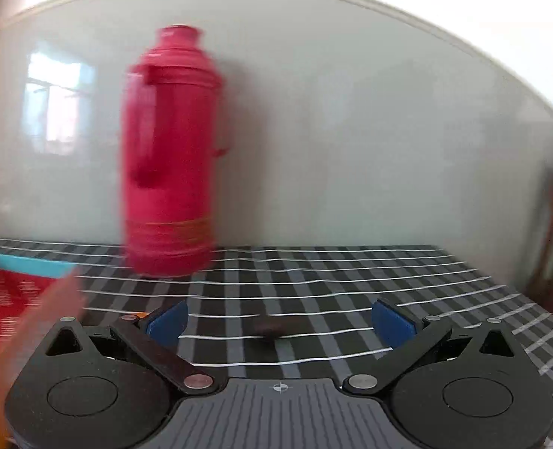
Depth-wise, point (212, 35) or point (162, 210): which comes first?
point (162, 210)
Give me the range from the camera to point (304, 68). A rough figure will do.
0.47 m
Depth ordering question: point (353, 183) in front of point (207, 254) relative to the camera?
no
What's the camera depth reading for point (425, 45)? A rough figure will do.
0.49 m
